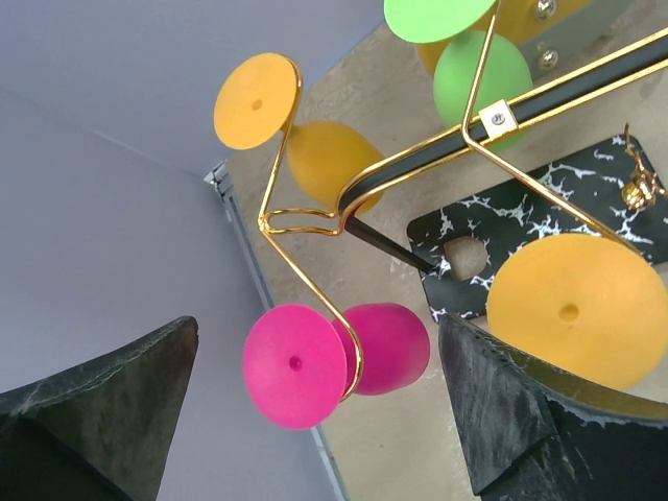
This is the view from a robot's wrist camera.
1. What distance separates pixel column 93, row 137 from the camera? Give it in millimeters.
Depth: 593 mm.
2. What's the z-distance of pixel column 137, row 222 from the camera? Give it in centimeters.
Approximately 56.6 cm.
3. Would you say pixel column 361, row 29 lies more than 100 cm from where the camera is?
no
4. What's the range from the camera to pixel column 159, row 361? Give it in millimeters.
Looks like 114 mm.
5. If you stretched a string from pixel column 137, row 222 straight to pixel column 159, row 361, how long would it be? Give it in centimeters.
Around 51.3 cm.
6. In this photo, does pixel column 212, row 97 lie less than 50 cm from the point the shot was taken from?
no
